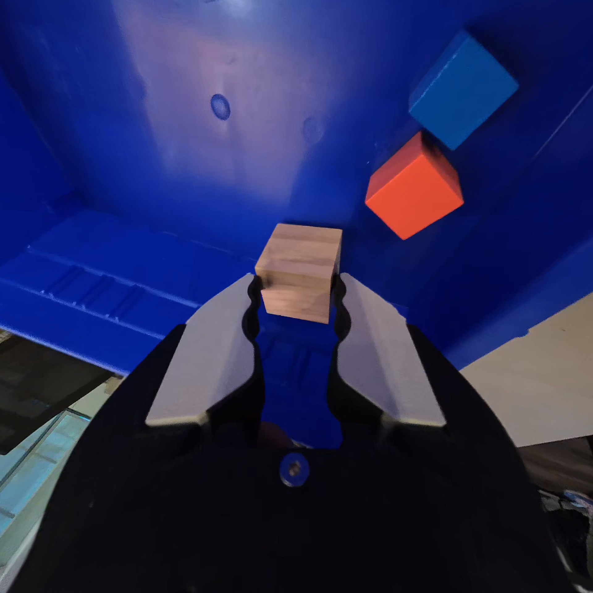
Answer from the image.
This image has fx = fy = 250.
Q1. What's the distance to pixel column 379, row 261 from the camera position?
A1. 150 millimeters.

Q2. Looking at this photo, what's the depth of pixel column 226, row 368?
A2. 74 millimeters.

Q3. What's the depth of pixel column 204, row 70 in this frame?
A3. 105 millimeters.

